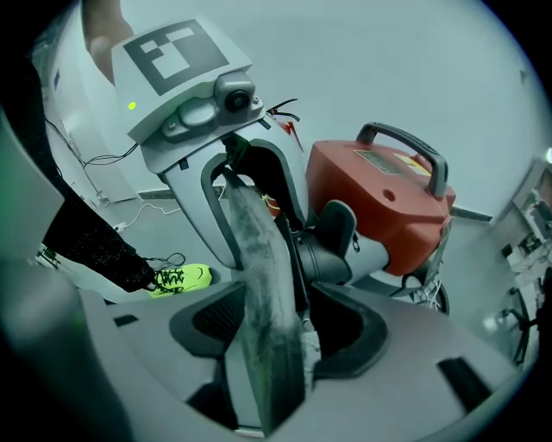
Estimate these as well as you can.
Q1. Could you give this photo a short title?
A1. Gripper device beside a red case

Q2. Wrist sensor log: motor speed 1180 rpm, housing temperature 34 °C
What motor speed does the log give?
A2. 1180 rpm

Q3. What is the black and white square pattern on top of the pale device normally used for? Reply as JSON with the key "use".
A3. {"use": "letting a camera track position and orientation"}

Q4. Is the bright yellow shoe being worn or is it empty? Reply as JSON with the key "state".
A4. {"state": "worn"}

Q5. Give the depth of the point at (327, 246) relative to the camera.
A5. 10.7 centimeters

Q6. Say the depth of the point at (379, 199).
A6. 8.1 centimeters

